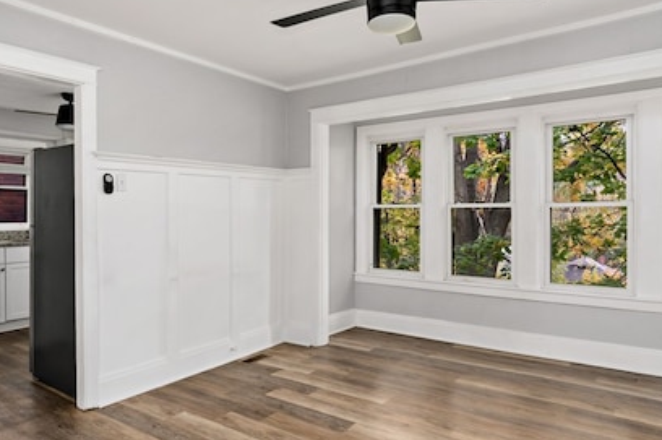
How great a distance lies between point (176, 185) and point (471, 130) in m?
3.18

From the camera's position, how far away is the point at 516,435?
3206 millimetres

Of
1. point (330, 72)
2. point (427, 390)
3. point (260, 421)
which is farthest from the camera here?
point (330, 72)

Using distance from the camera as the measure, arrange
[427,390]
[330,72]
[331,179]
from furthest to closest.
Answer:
[331,179], [330,72], [427,390]

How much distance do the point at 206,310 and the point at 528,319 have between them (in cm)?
313

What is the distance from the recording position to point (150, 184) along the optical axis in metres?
3.99

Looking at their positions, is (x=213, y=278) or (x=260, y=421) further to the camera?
(x=213, y=278)

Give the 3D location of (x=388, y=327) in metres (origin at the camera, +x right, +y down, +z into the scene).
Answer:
(0.66, 1.25, 5.99)

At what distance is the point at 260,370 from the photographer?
4.44 m

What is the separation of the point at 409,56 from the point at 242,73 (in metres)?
1.58

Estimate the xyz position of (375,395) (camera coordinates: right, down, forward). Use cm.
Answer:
(33, 134, 390)

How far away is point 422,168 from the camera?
584 centimetres

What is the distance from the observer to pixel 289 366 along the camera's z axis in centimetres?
458

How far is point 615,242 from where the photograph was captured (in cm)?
485

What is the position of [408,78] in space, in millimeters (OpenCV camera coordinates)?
(689, -1277, 4659)

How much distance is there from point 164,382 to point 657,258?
14.2 ft

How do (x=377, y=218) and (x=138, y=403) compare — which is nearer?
(x=138, y=403)

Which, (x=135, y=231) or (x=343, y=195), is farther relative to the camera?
(x=343, y=195)

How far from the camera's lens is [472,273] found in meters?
5.66

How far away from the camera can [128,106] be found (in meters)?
3.86

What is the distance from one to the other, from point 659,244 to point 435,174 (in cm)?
217

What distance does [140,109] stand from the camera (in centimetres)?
394

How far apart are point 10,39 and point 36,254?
1797 mm
